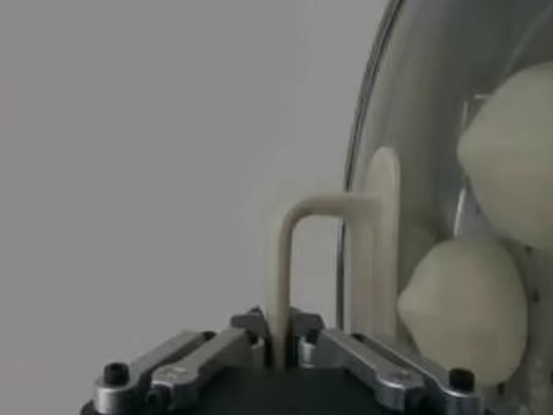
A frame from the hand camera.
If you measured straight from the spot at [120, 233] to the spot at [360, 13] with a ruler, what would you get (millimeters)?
319
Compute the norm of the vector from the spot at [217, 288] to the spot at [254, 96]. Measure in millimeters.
190
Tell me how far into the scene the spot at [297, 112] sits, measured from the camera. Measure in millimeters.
516
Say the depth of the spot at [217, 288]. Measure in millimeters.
513
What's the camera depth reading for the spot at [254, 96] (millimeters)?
512
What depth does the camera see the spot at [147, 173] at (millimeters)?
503
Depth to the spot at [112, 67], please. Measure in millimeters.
497
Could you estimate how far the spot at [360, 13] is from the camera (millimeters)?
518
